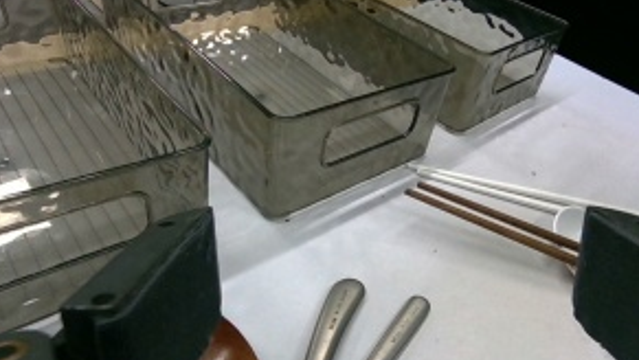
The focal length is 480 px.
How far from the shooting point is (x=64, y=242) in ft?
0.879

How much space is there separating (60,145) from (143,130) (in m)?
0.066

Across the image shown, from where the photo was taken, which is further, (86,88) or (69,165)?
(86,88)

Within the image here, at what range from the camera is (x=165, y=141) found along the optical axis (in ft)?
0.927

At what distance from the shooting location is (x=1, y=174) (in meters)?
0.304

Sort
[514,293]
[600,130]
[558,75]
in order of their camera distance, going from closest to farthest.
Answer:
[514,293], [600,130], [558,75]

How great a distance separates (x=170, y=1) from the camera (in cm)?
45.4

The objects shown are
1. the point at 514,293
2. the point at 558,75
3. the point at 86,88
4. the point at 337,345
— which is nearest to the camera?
the point at 337,345

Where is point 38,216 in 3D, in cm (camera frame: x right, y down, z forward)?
(-11.1, 1.5, 19.7)

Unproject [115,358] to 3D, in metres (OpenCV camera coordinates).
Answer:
(-0.027, 0.023, 0.064)

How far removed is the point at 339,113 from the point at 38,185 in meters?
0.186

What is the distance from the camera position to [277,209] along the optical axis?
29.7 centimetres

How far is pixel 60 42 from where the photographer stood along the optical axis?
413mm

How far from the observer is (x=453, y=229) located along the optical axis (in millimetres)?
316

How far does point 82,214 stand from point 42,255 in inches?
1.32

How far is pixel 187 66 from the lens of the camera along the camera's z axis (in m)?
0.319

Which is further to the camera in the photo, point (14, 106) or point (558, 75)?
point (558, 75)

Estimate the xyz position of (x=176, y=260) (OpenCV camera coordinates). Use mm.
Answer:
(-23, 13, 79)

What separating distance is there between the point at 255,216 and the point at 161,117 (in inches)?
3.16

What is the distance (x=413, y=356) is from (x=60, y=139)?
27.0 centimetres

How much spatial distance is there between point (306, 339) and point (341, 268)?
52 millimetres

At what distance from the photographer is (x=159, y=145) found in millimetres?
295

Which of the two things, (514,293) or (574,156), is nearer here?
(514,293)
